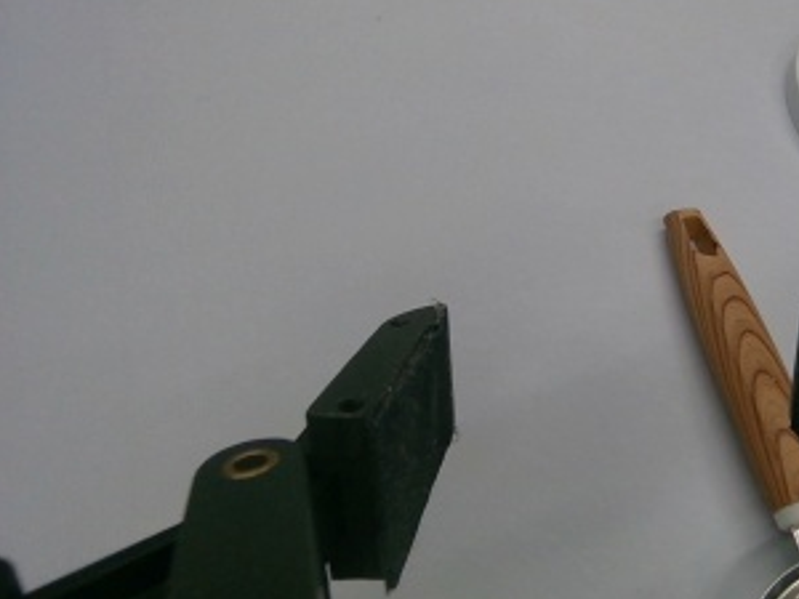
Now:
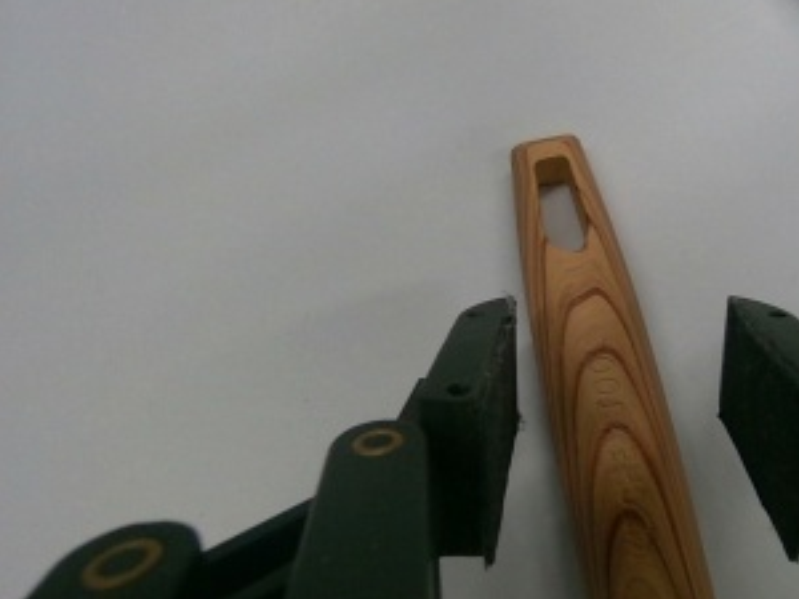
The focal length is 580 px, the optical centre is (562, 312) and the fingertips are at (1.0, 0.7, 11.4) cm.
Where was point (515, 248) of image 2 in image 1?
[673, 281]
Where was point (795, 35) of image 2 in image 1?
out of view
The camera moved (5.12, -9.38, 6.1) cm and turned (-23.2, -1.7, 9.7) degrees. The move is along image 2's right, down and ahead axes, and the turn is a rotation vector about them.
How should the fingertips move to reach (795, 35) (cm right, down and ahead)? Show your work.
Match in image 1: out of view, so can't triangulate
Depth ≈ 14.0 cm
Right of the camera = (x - centre x) · depth / focal length = (795 - 562) · 14.0 / 580 = 5.6 cm
Down from the camera = (y - centre y) · depth / focal length = (35 - 312) · 14.0 / 580 = -6.7 cm
Offset = (right, down, depth) - fingertips = (5.6, -6.7, 14.0) - (1.0, 0.7, 11.4) = (4.6, -7.4, 2.6) cm
If I closed now, would that point be between the fingertips? no
